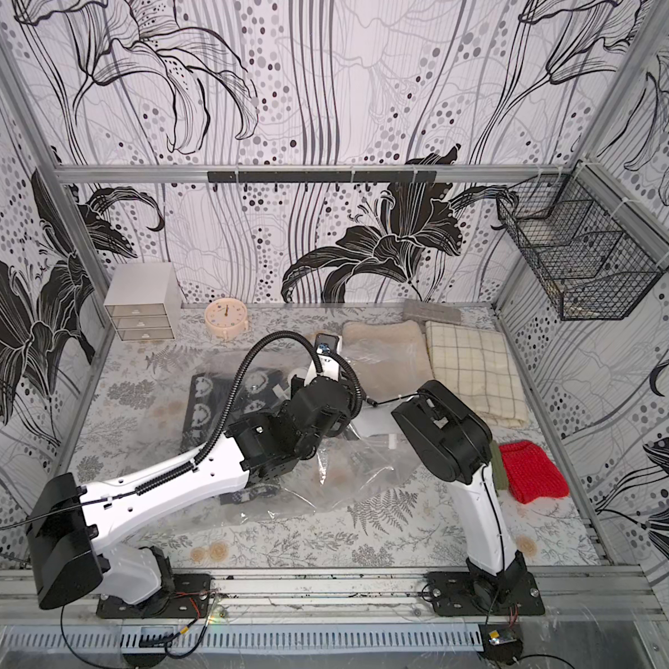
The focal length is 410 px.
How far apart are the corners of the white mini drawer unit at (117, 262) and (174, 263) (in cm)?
16.3
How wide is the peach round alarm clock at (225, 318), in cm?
12.4
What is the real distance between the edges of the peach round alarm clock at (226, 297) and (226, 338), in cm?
13.8
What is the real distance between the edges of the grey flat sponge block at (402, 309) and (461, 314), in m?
0.17
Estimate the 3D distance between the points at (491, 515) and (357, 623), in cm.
32.2
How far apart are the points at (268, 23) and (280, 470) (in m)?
0.77
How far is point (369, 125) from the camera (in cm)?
87.2
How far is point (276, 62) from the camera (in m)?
0.78
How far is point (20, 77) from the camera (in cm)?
79.3
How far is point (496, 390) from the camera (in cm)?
98.8
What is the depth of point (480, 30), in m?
0.75
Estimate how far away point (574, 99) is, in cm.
84.1
